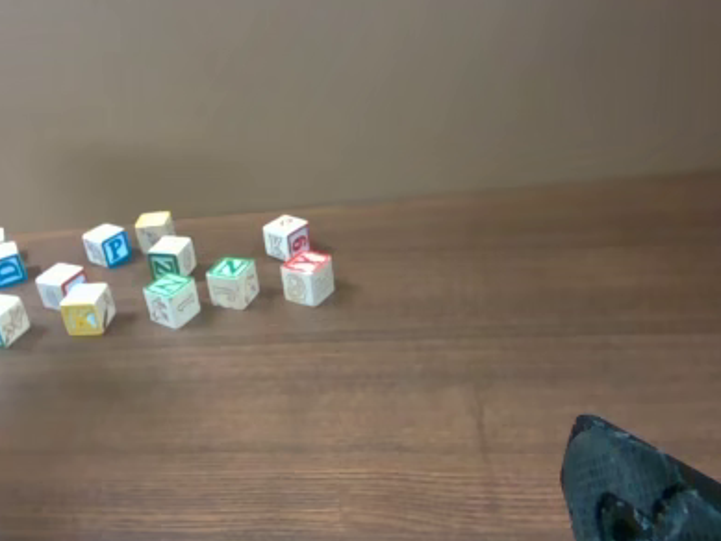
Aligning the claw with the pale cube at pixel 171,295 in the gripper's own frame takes 0.080 metres to the left and 0.169 metres down.
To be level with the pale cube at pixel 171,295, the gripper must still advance 0.321 metres.
